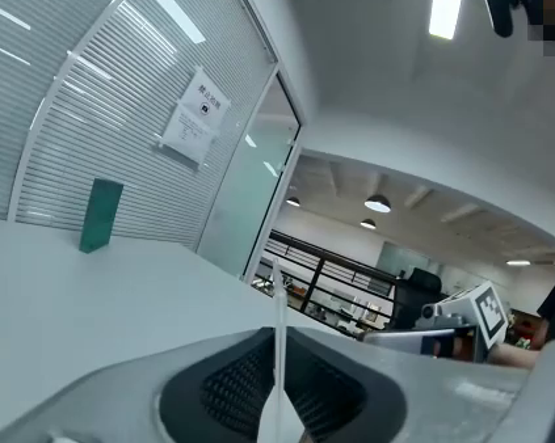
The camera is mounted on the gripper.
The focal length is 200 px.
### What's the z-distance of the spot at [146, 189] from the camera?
I'd estimate 36.1 inches.

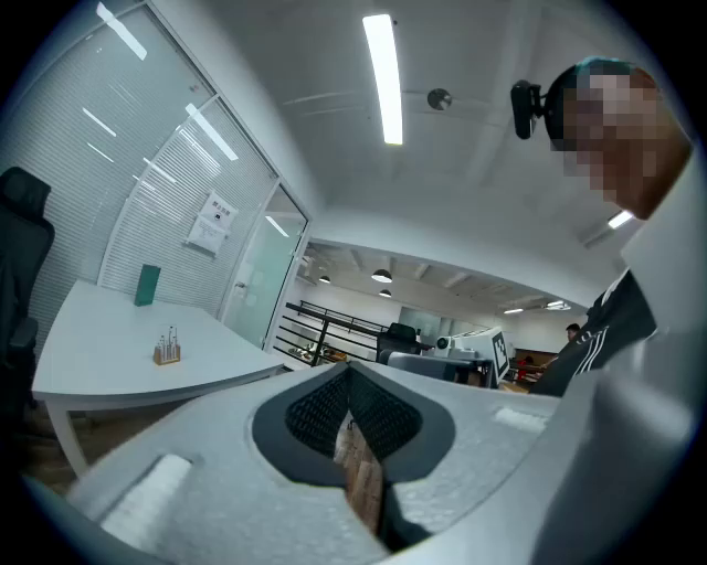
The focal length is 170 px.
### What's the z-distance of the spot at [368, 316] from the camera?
I'd estimate 185.2 inches.

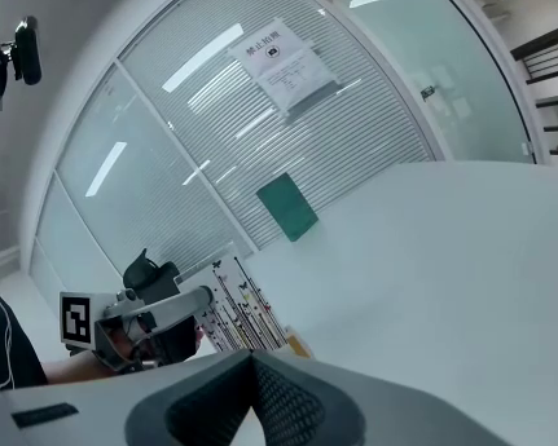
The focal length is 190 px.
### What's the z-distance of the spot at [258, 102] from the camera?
I'd estimate 37.1 inches.

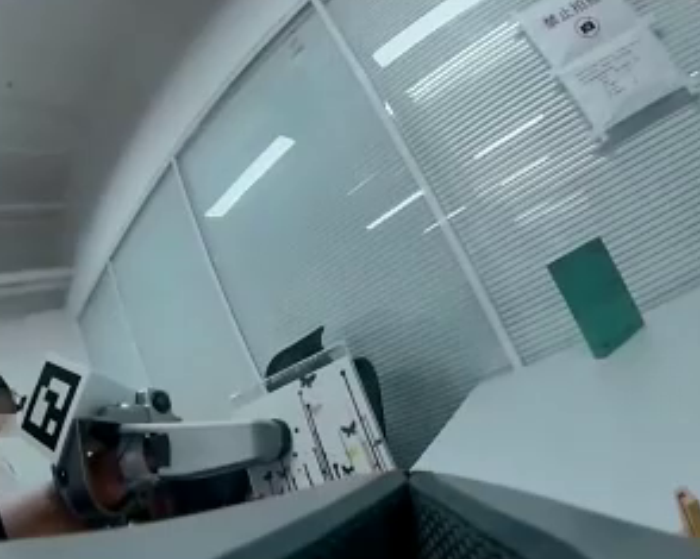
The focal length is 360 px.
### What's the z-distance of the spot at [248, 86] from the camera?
I'd estimate 62.8 inches.

